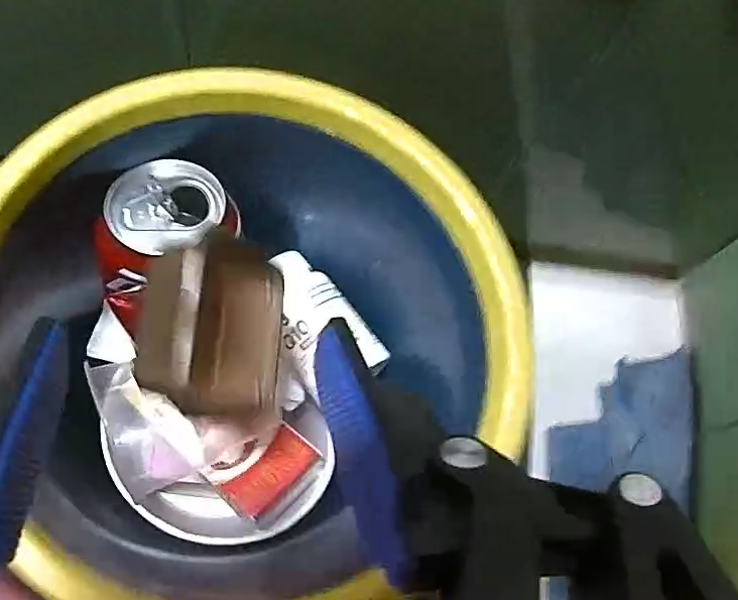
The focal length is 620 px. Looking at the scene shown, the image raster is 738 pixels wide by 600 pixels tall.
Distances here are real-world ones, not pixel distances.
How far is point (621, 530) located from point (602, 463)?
998 mm

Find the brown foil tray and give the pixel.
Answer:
(216, 329)

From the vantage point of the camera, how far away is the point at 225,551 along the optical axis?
0.31m

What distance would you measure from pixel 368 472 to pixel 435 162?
7.46 inches

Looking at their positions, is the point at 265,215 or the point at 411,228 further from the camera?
the point at 265,215

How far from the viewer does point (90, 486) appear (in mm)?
293

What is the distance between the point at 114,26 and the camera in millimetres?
530

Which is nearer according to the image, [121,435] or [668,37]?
[121,435]

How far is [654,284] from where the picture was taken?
1.12 metres

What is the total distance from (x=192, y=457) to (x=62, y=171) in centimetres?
17.1

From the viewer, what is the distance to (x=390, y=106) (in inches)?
25.91

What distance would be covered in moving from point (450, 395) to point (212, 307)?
0.399 feet

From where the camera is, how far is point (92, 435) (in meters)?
0.31

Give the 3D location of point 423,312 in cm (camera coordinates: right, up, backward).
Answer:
(2.7, -0.6, -30.0)

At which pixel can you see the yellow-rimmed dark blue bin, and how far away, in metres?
[226,97], 0.253 metres

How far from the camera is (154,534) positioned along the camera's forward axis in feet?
0.99

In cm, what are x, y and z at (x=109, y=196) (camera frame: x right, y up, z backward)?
(-11.3, 4.4, -25.1)

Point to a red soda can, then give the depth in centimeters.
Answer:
(165, 218), 25.5 centimeters

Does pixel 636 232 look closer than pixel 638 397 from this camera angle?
Yes

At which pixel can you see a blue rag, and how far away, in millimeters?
(619, 420), 1000 millimeters

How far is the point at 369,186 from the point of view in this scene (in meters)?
0.29
